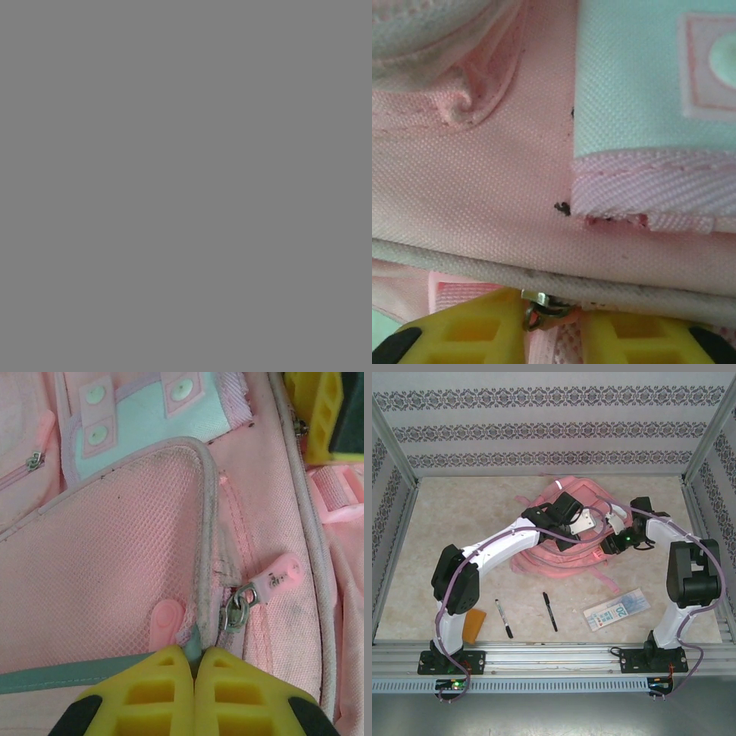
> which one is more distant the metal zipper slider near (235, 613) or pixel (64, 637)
pixel (64, 637)
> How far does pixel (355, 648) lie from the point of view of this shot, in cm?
13.5 cm
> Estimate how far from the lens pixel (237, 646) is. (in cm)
11.3 cm
